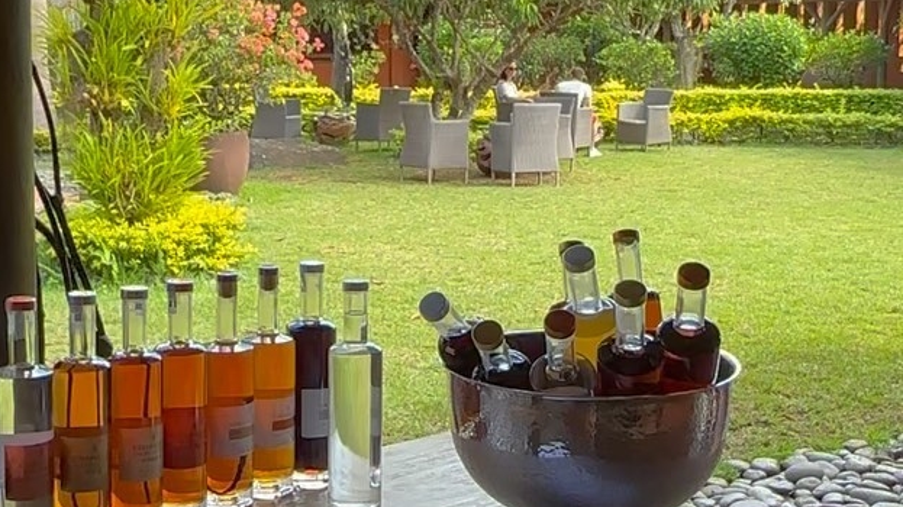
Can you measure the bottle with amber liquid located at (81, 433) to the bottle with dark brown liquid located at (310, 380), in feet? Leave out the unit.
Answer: 1.1
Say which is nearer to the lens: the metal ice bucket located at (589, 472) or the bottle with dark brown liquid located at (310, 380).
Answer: metal ice bucket
